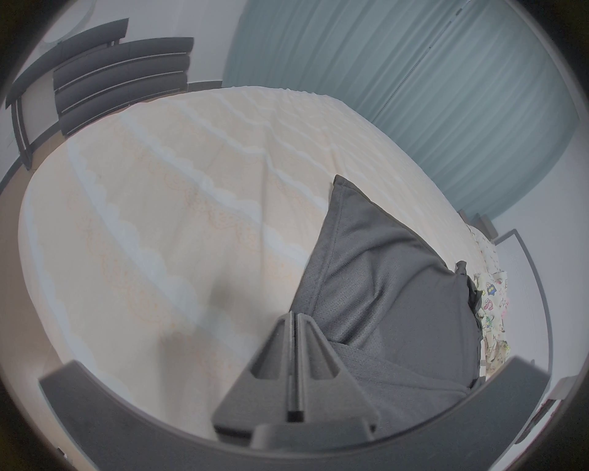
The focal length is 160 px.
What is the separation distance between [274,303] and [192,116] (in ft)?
0.819

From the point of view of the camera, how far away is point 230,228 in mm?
115

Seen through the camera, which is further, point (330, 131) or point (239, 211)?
point (330, 131)

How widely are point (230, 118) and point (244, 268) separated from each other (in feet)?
0.747

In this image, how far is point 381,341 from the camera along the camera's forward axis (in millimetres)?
111

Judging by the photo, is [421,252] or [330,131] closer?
[421,252]

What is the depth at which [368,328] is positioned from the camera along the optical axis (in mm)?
105

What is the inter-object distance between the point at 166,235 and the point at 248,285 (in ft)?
0.217

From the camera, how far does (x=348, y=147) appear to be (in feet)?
1.096

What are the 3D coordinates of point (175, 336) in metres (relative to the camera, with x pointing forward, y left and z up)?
(0.067, 0.066, -0.056)

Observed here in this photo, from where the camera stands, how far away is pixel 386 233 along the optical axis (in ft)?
0.588

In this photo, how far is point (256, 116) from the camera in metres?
0.231

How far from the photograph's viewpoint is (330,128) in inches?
14.27

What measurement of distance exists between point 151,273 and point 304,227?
4.86 inches

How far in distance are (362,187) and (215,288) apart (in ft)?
0.834

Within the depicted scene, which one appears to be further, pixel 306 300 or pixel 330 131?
pixel 330 131

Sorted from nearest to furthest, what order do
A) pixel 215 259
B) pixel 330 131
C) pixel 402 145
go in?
pixel 215 259
pixel 330 131
pixel 402 145

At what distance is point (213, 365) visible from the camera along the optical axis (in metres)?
0.068

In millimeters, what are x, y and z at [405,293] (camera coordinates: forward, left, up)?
(152, -127, -65)

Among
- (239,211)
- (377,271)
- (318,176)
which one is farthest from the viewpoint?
(318,176)

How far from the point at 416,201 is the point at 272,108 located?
1.403 ft

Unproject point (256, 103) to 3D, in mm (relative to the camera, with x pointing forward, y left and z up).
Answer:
(261, 76, 268)

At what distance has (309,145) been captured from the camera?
254mm
